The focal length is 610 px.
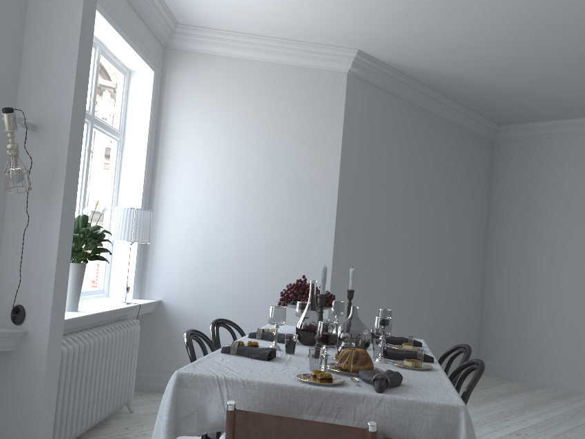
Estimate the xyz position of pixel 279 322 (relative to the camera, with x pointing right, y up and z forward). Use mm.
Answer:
(-63, -505, 2988)

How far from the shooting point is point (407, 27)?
206 inches

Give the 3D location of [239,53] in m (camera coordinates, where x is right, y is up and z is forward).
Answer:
(-0.50, 1.56, 5.74)

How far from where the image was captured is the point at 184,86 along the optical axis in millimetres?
5663

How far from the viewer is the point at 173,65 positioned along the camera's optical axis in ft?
18.6

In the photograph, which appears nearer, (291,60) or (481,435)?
(481,435)

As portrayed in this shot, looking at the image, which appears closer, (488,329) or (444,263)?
(444,263)

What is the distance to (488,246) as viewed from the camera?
8.38 m

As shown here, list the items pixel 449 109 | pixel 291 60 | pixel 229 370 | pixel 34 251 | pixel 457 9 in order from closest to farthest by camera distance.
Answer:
pixel 229 370 < pixel 34 251 < pixel 457 9 < pixel 291 60 < pixel 449 109

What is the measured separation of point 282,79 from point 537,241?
13.8 ft

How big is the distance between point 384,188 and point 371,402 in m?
4.52

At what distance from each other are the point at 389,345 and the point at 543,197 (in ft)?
17.2

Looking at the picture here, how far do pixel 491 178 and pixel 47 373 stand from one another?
6.89m

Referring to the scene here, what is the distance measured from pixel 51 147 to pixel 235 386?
1.63m

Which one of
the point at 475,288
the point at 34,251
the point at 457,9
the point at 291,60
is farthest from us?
the point at 475,288

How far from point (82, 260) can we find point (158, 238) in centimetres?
163

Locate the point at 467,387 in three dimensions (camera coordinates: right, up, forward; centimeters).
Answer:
(75, -72, 261)

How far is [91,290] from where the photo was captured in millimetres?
5018

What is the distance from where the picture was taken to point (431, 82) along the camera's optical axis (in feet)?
22.0

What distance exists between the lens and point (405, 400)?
2119 mm

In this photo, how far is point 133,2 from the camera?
472 cm

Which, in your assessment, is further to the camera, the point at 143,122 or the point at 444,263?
the point at 444,263

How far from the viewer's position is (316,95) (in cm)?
590
